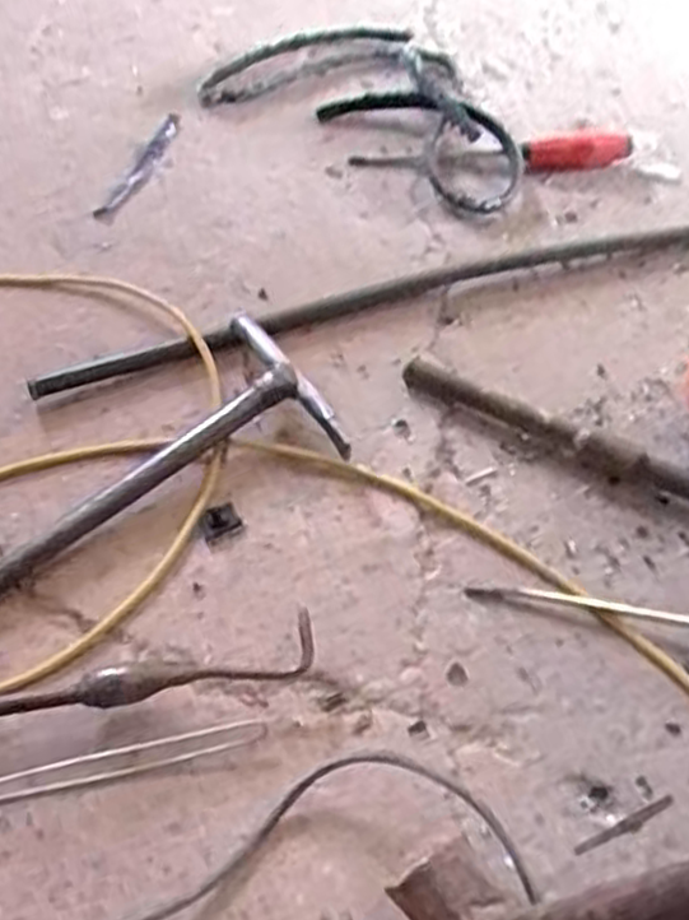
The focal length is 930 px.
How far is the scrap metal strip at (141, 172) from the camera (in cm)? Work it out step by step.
Edge pixels: (179, 115), (99, 218)
Actual size: about 13.1 cm
Apparent size = sqrt((179 - 99)^2 + (218 - 115)^2) = 130 px
Distance = focal length * actual size / apparent size = 930 * 13.1 / 130 = 93.7 cm
